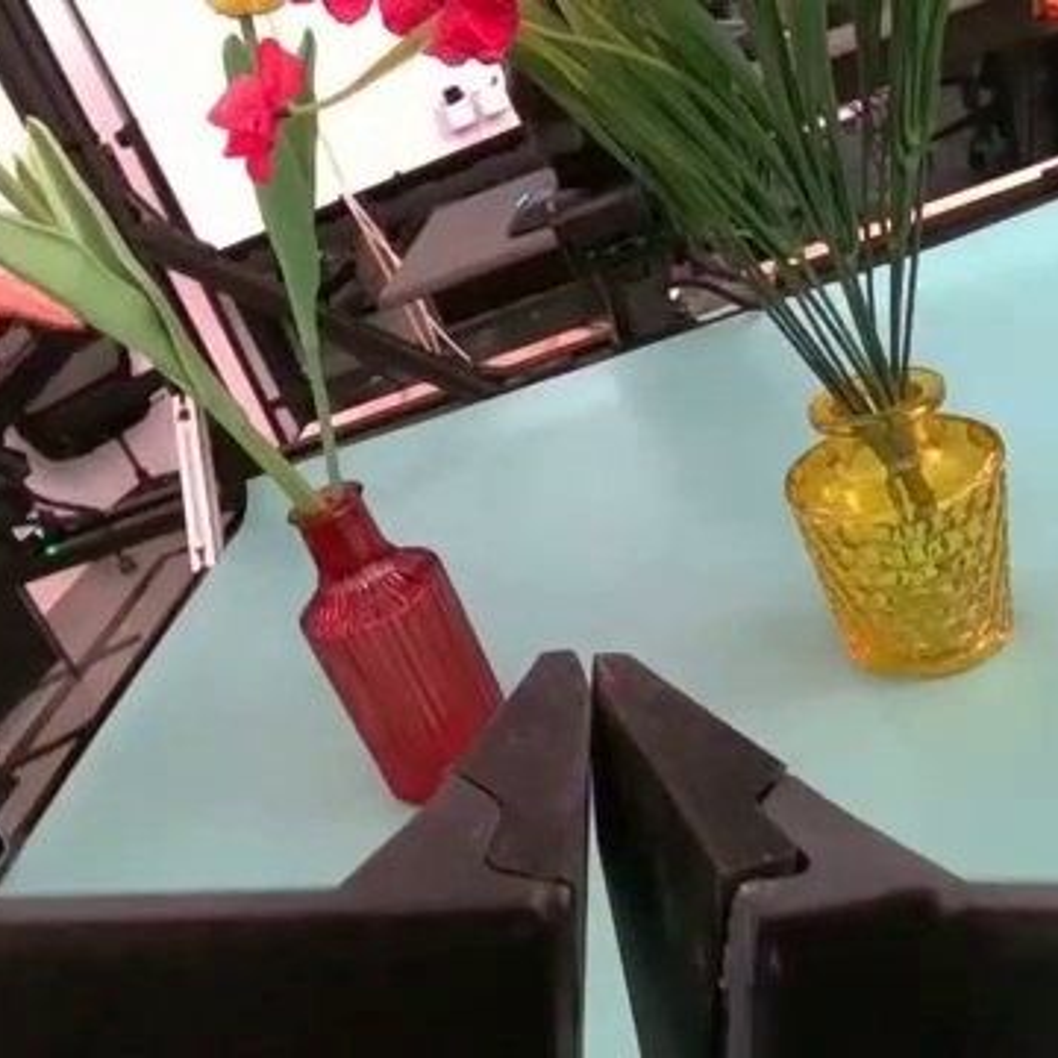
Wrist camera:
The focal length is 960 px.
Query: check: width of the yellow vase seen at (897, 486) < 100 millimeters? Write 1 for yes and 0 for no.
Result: 1
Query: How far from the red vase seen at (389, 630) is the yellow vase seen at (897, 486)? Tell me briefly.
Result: About 181 millimeters.
